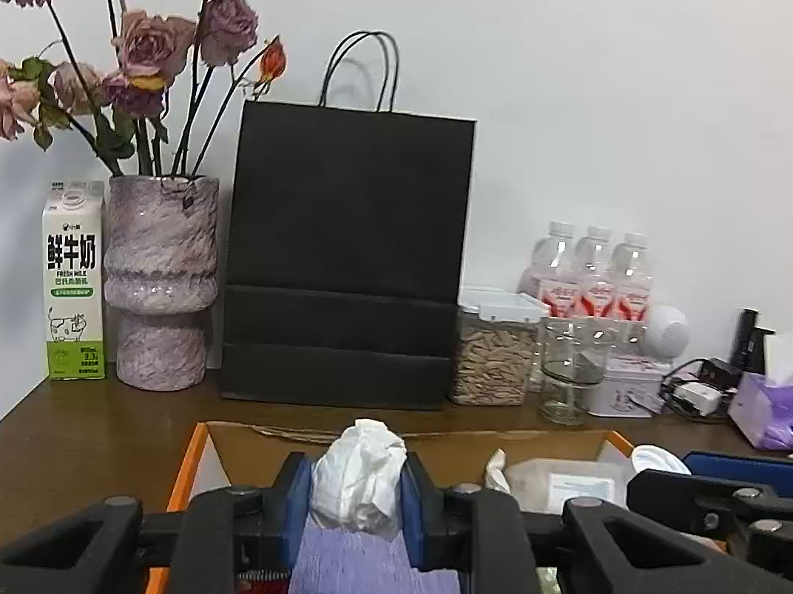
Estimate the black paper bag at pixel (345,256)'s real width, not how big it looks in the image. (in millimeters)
Approximately 254 millimeters.
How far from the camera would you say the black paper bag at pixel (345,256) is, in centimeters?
Depth: 58.8 centimeters.
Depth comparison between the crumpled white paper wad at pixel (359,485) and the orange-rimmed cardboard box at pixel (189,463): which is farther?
My answer is the orange-rimmed cardboard box.
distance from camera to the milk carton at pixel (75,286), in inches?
Looks like 22.8 inches.
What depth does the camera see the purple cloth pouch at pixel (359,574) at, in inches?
10.2 inches, roughly.
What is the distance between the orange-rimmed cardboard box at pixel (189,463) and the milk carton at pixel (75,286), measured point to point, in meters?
Roughly 0.364 meters.
